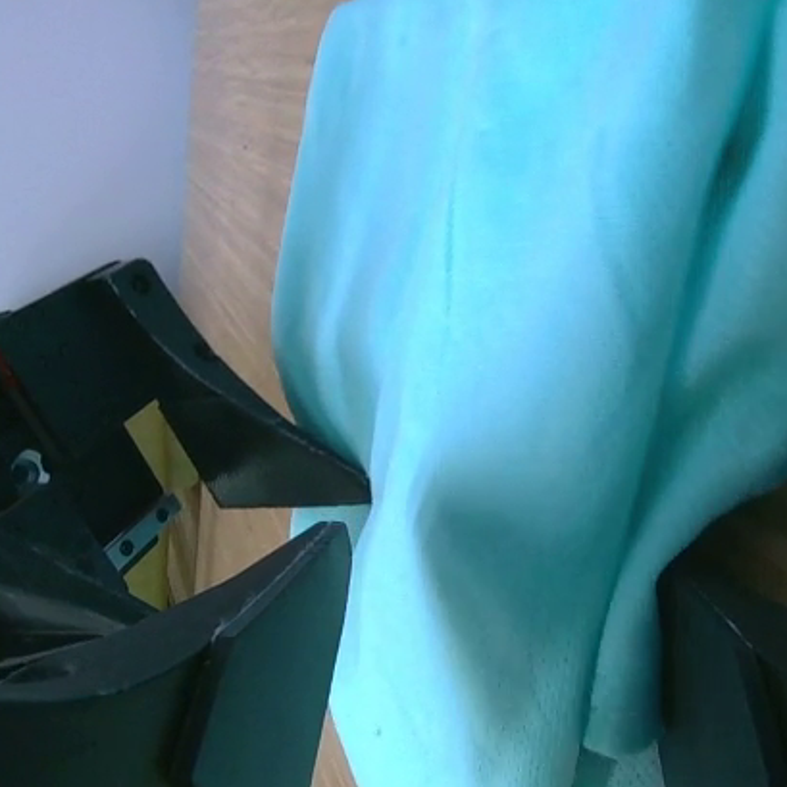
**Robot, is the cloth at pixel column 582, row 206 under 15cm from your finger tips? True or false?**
true

